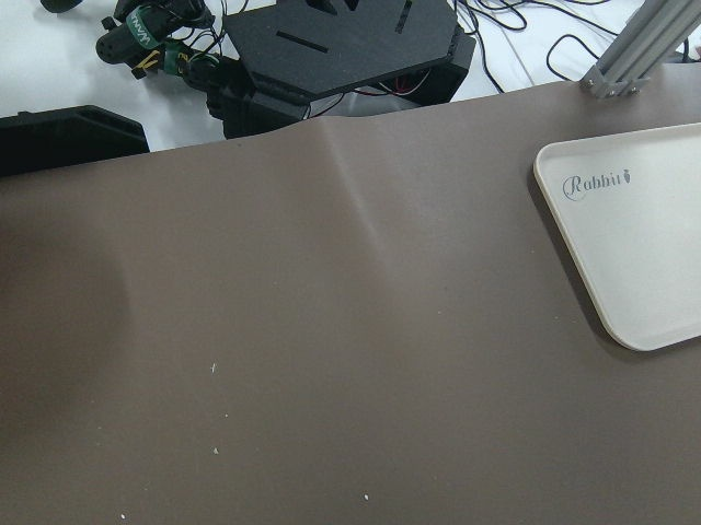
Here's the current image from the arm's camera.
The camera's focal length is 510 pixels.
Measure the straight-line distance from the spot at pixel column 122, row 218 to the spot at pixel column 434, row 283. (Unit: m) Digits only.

0.270

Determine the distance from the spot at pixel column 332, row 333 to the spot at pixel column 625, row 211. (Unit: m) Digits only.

0.331

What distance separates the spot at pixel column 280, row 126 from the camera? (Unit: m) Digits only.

0.500

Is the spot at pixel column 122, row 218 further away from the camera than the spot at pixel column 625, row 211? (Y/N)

N

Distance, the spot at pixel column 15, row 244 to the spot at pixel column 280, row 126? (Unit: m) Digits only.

0.250

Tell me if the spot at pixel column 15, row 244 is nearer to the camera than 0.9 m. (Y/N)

Y

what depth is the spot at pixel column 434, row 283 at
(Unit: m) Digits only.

0.450

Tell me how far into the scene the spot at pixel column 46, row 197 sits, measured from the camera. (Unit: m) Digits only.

0.419

